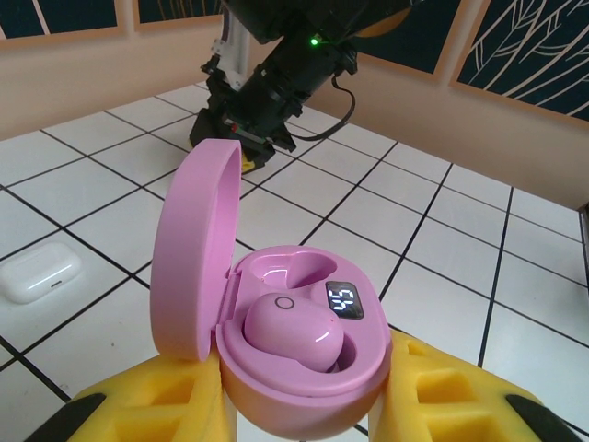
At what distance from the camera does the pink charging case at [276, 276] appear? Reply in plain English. 110 millimeters.
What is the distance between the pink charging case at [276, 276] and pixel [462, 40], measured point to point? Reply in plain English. Looks like 636 millimeters.
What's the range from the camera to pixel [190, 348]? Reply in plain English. About 66 millimeters from the camera.
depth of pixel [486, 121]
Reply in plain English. About 623 millimeters.
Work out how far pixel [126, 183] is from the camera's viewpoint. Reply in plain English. I'd estimate 435 millimeters.
